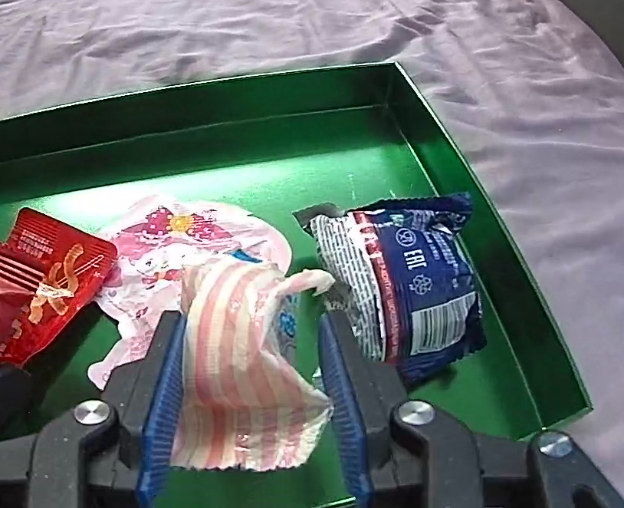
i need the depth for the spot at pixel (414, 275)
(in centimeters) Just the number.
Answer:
17.1
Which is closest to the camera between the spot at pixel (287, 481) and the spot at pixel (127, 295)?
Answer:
spot at pixel (287, 481)
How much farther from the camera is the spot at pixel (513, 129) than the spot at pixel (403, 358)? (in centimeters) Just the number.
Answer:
10.6
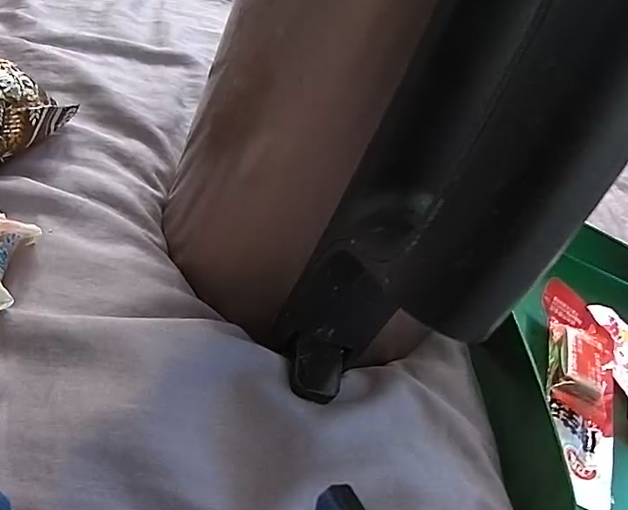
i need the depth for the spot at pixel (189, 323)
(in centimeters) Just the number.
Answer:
18.2
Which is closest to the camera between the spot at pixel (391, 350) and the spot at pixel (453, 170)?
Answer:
spot at pixel (453, 170)
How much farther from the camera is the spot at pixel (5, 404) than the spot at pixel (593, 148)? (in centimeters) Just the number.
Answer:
4.5
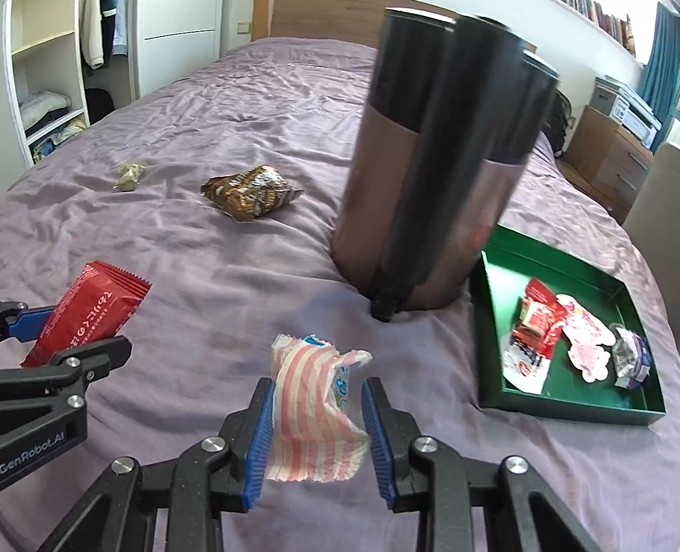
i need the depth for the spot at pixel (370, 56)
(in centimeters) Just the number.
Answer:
113.5
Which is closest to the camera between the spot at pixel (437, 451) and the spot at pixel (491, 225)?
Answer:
spot at pixel (437, 451)
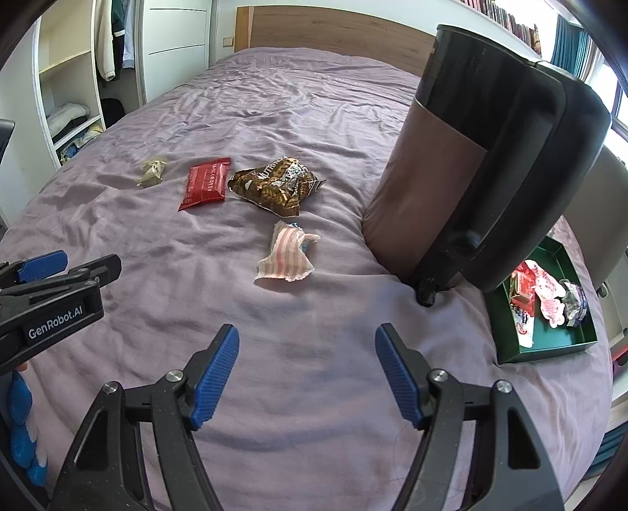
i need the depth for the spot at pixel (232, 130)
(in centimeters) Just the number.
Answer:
36.7
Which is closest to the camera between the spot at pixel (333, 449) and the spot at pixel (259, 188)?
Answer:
spot at pixel (333, 449)
